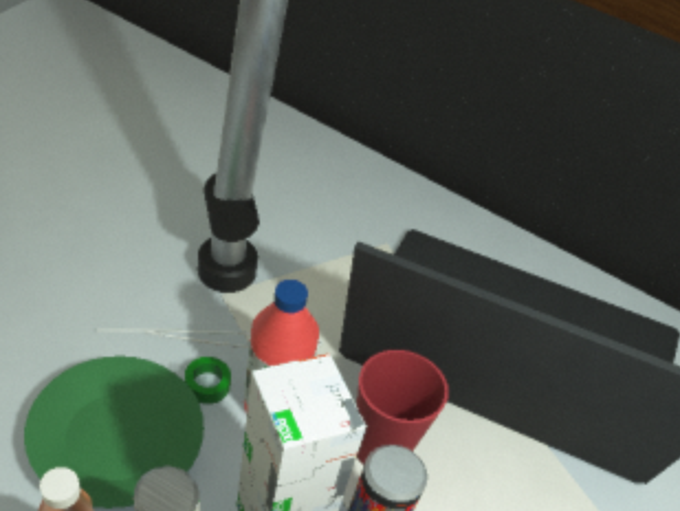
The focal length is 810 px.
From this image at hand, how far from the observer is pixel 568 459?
2.840ft

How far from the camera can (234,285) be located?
3.090 ft

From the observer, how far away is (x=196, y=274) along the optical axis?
3.185ft

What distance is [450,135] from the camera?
1.129m

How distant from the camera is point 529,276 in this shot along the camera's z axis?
1.030m

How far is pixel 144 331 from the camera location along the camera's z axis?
35.14 inches

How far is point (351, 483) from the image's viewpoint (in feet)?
2.627

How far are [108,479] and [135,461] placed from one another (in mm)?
32

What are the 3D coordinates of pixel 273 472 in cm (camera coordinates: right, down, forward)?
(-5.0, 16.6, 60.1)

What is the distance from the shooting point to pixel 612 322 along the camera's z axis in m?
0.995

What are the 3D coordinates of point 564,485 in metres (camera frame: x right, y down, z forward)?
(0.226, 0.236, 0.840)

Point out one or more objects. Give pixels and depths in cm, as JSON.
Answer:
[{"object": "laptop", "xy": [535, 355], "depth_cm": 74.8}]
